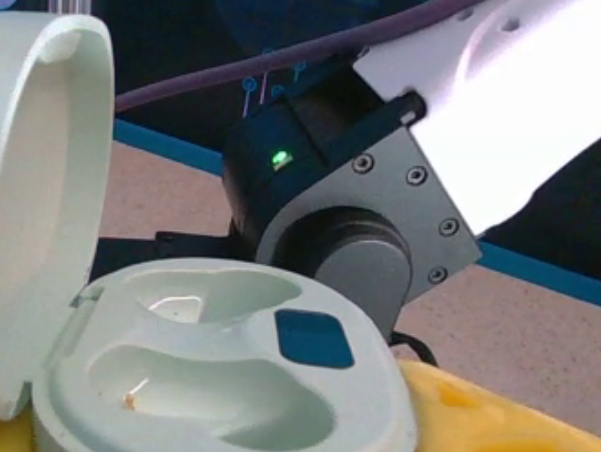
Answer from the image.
1. Does pixel (x=523, y=380) appear closer to the camera than pixel (x=115, y=372) in this picture?
No.
2. What is the distance between the camera and pixel (x=212, y=22) (cm)? No need to be exact.
80 cm.
3. Work out how far pixel (x=17, y=201) is from pixel (x=170, y=8). Use cm. No need to be exact.
78 cm.
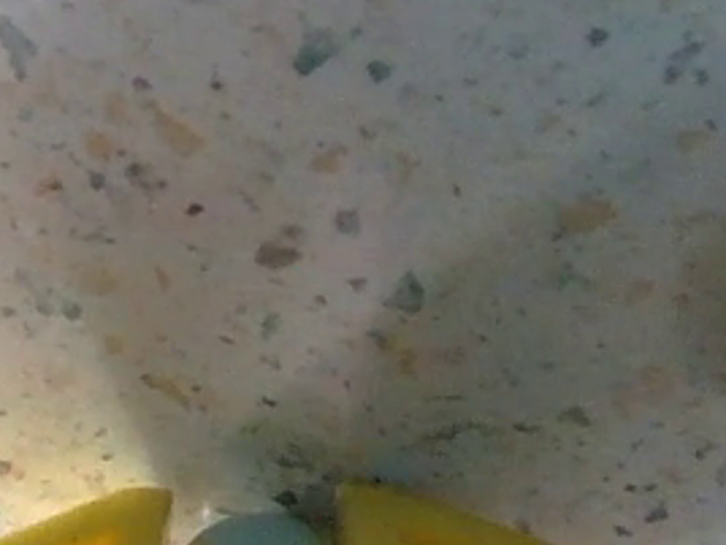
4. Does pixel (x=686, y=166) appear closer to the camera than pixel (x=223, y=475) in this picture?
Yes.
5. What is the distance between the camera and pixel (x=413, y=223) (cm)? No need to be exact.
7 cm.
6. Work out how far pixel (x=686, y=166) is from pixel (x=383, y=258). Use cm. No need to be exact.
2 cm.
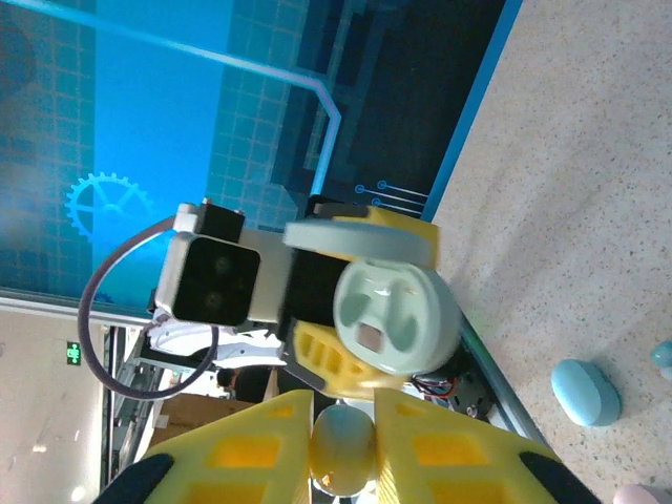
7. Does pixel (x=202, y=104) appear closer to the camera than pixel (x=27, y=440) in this picture?
Yes.
8. What is the distance between the camera and pixel (x=35, y=326) (cm)? No need to be exact.
357 cm.
9. Work out how far pixel (x=27, y=440) is from pixel (x=35, y=326). Use cm. No need to be exact.
113 cm.
